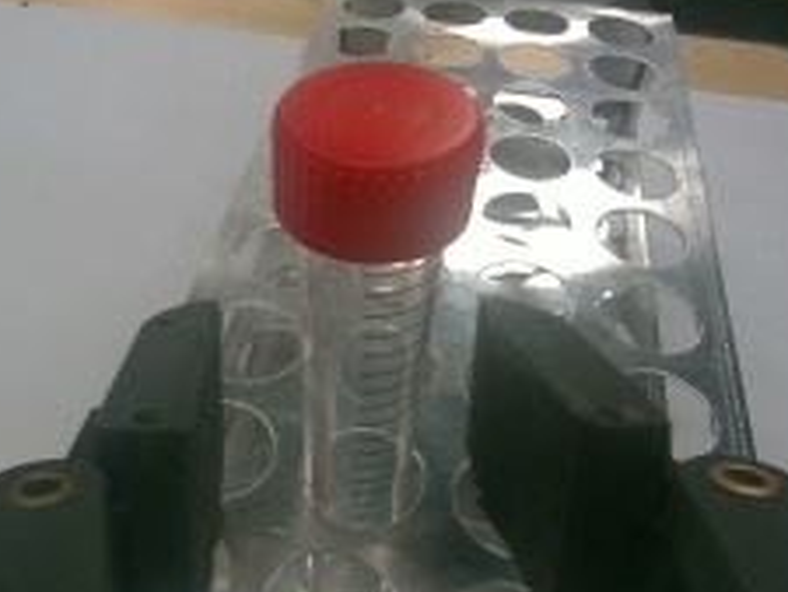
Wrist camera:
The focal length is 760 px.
[INFO] gripper opening for the red cap (centimetres): 1.9
[INFO] estimated depth of the red cap (centimetres): 7.2
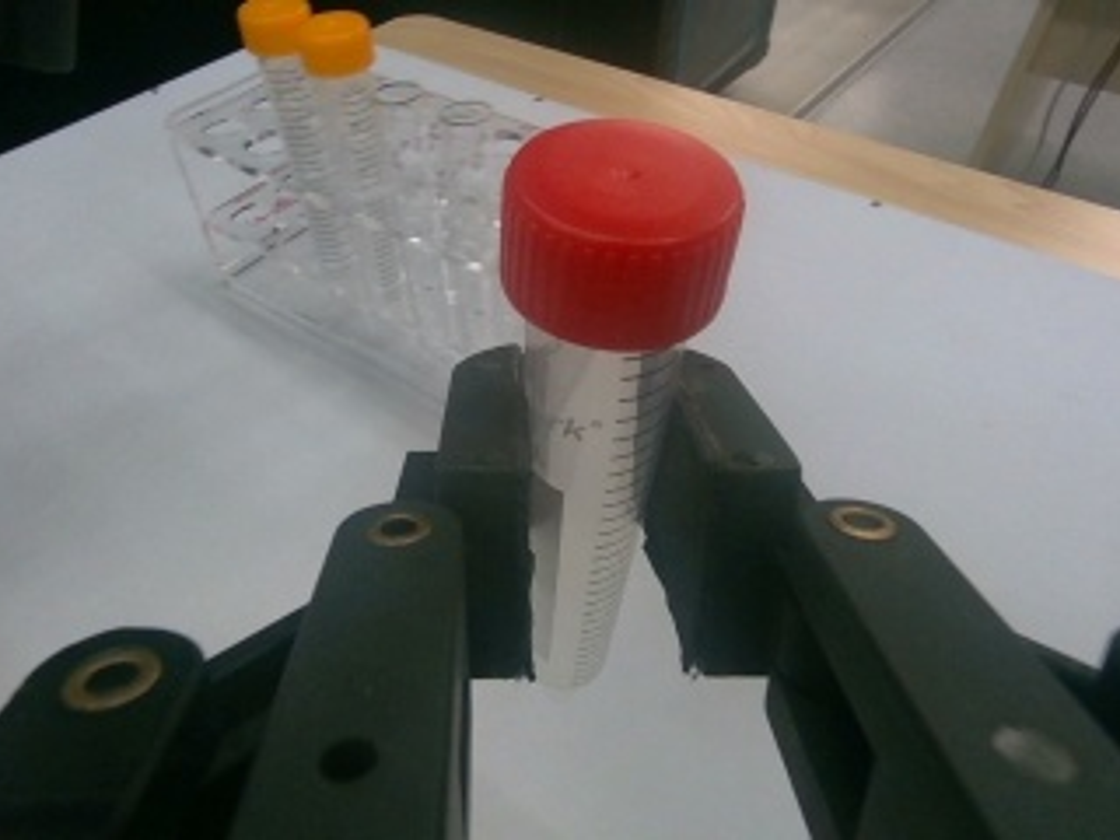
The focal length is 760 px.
[INFO] estimated depth of the orange cap @ (327,50) (centimetres): 21.1
